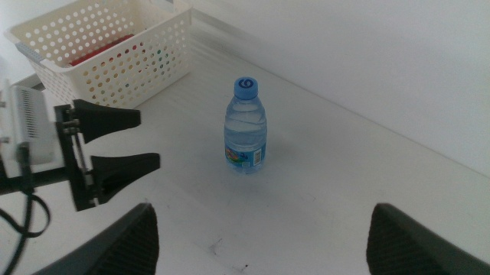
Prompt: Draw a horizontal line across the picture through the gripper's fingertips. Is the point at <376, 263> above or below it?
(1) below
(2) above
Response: 1

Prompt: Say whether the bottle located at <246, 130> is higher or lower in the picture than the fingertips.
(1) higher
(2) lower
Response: 1

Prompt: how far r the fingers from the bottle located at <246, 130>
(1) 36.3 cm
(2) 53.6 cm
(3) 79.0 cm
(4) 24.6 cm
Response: 1

